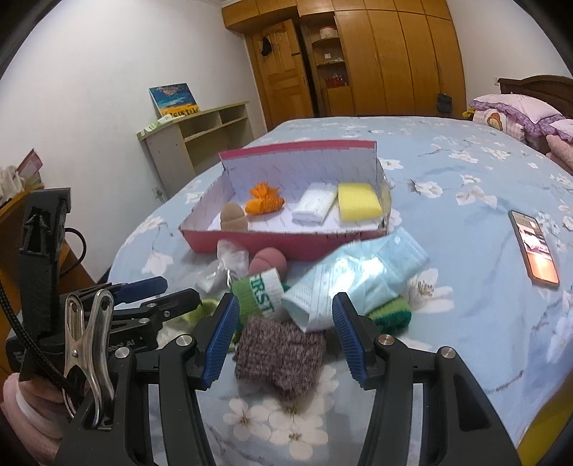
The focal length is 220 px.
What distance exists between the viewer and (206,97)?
73.74 inches

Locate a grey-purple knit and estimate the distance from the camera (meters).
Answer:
(282,354), 0.144 meters

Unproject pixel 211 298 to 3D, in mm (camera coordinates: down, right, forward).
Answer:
(65, -85, 233)

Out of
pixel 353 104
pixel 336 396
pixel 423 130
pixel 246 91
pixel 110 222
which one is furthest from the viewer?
pixel 246 91

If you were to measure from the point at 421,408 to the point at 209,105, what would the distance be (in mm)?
2600

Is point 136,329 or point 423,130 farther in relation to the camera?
point 423,130

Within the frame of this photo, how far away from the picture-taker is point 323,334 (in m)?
0.157

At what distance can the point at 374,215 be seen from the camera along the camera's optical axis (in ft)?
0.921

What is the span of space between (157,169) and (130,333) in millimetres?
1699

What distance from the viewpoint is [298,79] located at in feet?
8.376

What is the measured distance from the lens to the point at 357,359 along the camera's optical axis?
0.072 metres

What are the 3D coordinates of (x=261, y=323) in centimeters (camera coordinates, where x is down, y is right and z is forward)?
(6.4, -1.9, 16.3)

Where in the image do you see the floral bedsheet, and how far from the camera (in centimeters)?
(465, 200), 26.6 centimeters

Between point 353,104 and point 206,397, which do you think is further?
point 353,104

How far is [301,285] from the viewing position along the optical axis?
17.7cm

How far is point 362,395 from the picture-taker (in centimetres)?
13.1

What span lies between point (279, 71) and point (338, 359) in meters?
3.565

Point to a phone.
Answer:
(535,247)

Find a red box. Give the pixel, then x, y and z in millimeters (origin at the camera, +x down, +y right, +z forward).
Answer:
[229, 240], at (-1, -71, 266)

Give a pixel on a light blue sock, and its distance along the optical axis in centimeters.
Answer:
(358, 283), 16.1 centimeters

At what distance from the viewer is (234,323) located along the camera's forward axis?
10.8cm

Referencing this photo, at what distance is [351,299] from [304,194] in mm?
217
